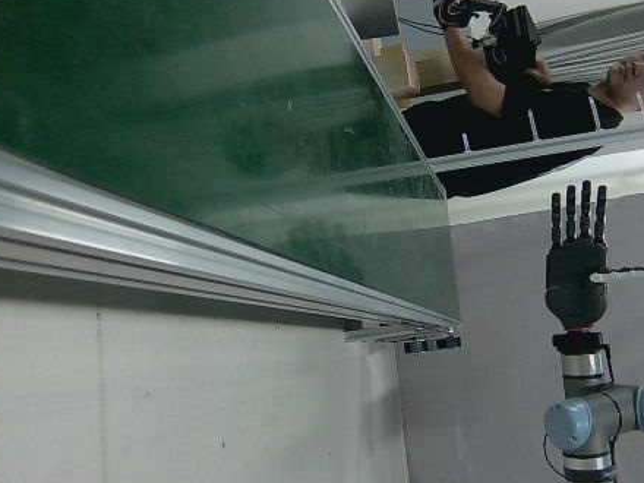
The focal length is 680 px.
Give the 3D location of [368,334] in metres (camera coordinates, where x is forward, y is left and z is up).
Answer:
(1.258, -0.086, -0.173)

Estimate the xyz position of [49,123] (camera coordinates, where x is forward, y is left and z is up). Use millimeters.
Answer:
(207, 81, 35)

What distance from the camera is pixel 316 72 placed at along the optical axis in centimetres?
51.3

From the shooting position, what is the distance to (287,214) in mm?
408

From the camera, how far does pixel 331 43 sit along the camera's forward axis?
0.575 meters

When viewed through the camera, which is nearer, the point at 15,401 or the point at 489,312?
the point at 15,401

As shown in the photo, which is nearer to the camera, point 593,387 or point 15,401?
point 15,401

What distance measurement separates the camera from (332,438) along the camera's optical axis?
110.6cm

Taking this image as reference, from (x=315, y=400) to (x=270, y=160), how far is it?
717 mm

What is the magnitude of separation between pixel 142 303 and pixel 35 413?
0.163 metres

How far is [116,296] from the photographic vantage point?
0.588 metres

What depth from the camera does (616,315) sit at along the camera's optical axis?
1.520m

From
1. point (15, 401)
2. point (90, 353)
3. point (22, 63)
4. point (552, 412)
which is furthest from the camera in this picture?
point (552, 412)

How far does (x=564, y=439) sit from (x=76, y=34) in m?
1.022

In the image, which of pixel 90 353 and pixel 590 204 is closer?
pixel 90 353

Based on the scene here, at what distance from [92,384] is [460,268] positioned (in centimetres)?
121.8

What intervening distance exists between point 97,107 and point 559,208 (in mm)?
1144

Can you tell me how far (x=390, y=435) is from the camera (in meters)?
1.495

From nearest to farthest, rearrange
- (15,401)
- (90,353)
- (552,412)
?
(15,401) < (90,353) < (552,412)

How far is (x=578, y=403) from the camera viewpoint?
1069 millimetres

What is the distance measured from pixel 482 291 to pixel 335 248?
1.183m

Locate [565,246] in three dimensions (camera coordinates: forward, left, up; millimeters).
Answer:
(1219, -451, -10)

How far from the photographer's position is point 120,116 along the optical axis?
0.804 feet
